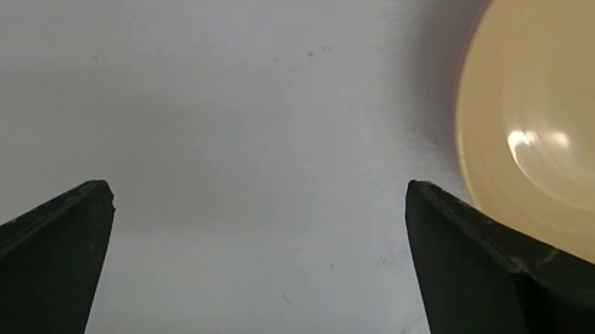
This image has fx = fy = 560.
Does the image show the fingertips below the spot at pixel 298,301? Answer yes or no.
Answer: No
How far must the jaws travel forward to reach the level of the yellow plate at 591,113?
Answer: 87 millimetres
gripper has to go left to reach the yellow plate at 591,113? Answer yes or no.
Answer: No
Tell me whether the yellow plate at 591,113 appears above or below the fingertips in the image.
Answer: Above
